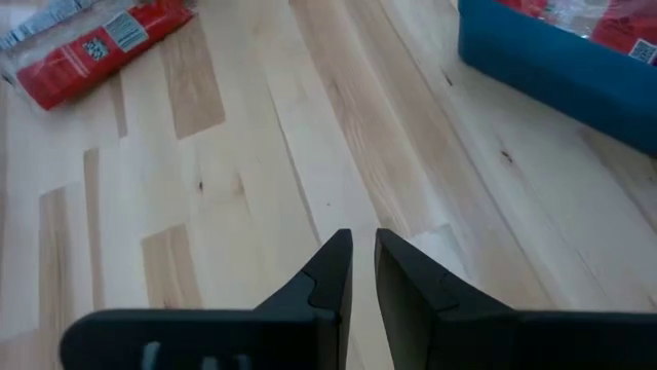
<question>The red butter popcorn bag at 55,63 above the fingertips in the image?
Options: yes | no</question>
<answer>yes</answer>
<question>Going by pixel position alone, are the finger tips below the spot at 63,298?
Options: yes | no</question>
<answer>no</answer>
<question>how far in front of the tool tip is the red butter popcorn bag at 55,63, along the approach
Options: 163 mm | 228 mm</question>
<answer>228 mm</answer>
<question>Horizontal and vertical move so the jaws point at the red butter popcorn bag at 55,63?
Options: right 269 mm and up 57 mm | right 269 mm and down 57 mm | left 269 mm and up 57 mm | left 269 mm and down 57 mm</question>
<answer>left 269 mm and up 57 mm</answer>
